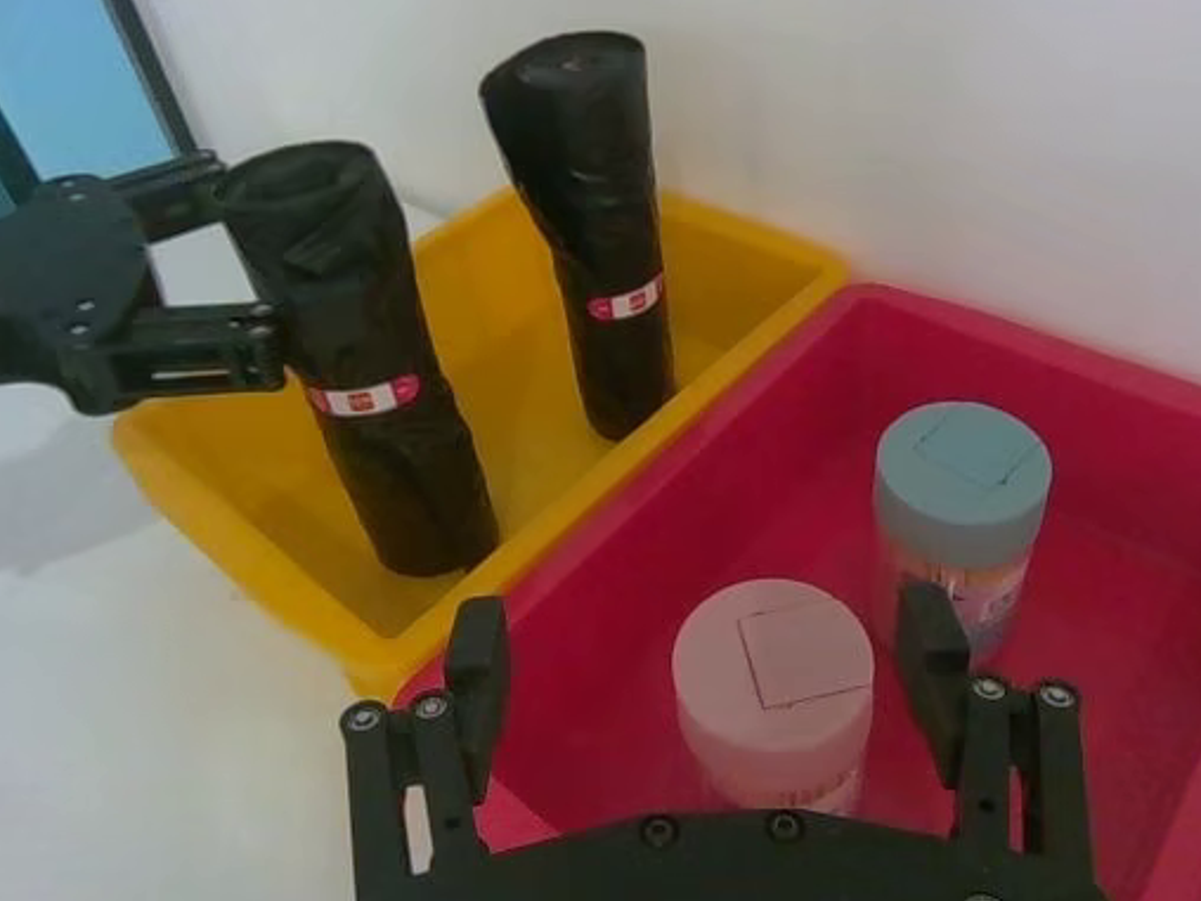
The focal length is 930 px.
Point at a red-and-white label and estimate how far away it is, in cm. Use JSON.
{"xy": [355, 400], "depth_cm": 29.6}
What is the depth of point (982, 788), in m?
0.135
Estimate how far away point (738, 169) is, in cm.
40.4
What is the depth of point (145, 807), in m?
0.305
